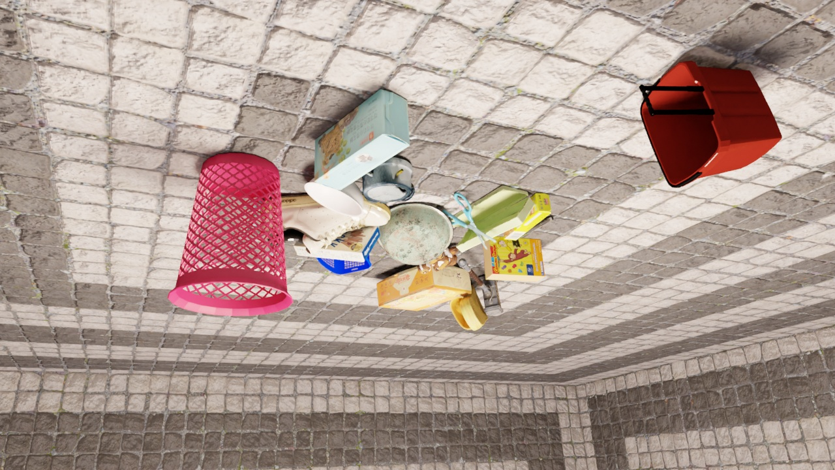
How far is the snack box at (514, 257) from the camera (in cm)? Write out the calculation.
Opposite edges: (484, 259), (543, 259)
Real size across the line of sight ~ 13.2 cm
Size in pixels = 543 - 484 = 59 px
Focal length ~ 600 px
Depth = focal length * real size / size in pixels = 600 * 13.2 / 59 = 134.2 cm
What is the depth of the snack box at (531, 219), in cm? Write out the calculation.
Opposite edges: (547, 194), (514, 240)
Real size across the line of sight ~ 11.3 cm
Size in pixels = sqrt((547 - 514)**2 + (240 - 194)**2) = 57 px
Depth = focal length * real size / size in pixels = 600 * 11.3 / 57 = 118.9 cm
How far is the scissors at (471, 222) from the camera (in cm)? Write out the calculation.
Opposite edges: (454, 193), (494, 242)
Real size across the line of sight ~ 12.2 cm
Size in pixels = sqrt((494 - 454)**2 + (242 - 193)**2) = 63 px
Depth = focal length * real size / size in pixels = 600 * 12.2 / 63 = 116.2 cm
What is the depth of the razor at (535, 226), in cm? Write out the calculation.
Opposite edges: (514, 243), (553, 214)
Real size across the line of sight ~ 10.2 cm
Size in pixels = sqrt((553 - 514)**2 + (243 - 214)**2) = 49 px
Depth = focal length * real size / size in pixels = 600 * 10.2 / 49 = 124.9 cm
